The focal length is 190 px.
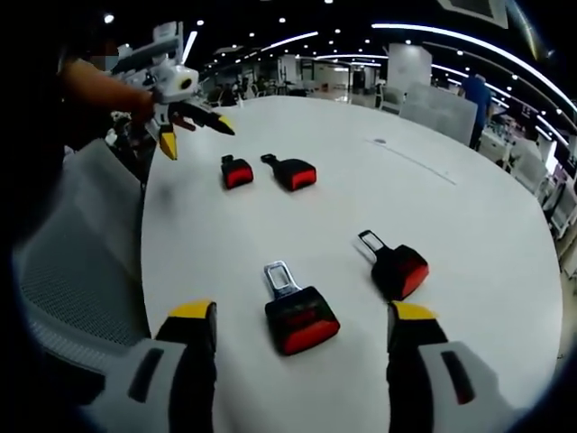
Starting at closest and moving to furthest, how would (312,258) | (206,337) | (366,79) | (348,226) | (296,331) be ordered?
(206,337), (296,331), (312,258), (348,226), (366,79)

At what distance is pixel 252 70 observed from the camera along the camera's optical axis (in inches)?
180.58

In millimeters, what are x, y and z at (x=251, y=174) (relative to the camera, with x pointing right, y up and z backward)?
(-74, 81, -308)

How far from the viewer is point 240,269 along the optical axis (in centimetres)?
19.3

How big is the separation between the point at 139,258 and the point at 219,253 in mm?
165

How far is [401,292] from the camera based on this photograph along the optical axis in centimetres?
14.0

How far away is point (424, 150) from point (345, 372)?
0.603m

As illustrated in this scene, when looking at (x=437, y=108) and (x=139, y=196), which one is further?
(x=437, y=108)

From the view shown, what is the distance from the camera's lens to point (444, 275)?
0.555ft

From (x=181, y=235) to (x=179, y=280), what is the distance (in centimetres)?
7.5

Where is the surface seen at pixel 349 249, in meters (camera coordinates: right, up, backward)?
(0.061, -0.030, -0.208)

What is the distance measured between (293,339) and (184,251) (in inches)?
6.85

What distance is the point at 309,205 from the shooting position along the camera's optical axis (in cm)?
26.8

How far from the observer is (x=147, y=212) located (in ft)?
0.908

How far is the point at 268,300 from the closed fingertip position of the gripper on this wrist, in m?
0.051

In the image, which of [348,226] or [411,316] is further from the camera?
[348,226]

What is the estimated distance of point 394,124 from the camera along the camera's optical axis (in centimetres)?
67.4

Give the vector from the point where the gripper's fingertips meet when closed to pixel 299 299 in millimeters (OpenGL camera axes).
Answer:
(-1, 2, -14)

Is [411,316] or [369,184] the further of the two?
[369,184]

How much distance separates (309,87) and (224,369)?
6.626 m

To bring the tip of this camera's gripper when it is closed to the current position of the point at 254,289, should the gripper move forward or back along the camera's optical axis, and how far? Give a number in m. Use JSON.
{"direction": "forward", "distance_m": 0.051}

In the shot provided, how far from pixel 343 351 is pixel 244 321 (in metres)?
0.089

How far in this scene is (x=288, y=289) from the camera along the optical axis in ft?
0.557

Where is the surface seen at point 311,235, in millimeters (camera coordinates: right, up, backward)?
(19, -15, -226)

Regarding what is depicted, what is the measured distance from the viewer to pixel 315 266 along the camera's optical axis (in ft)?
0.636

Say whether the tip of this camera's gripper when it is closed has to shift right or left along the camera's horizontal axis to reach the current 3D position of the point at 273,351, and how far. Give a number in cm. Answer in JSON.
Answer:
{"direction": "left", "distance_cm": 2.2}

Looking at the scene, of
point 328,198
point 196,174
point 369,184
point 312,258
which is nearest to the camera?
point 312,258
